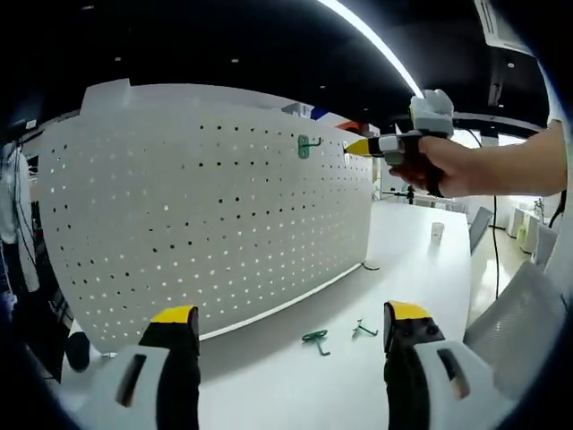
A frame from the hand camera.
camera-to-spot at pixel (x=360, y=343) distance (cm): 25.3
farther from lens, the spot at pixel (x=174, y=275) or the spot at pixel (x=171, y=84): spot at pixel (x=171, y=84)
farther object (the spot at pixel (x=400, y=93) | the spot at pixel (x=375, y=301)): spot at pixel (x=400, y=93)
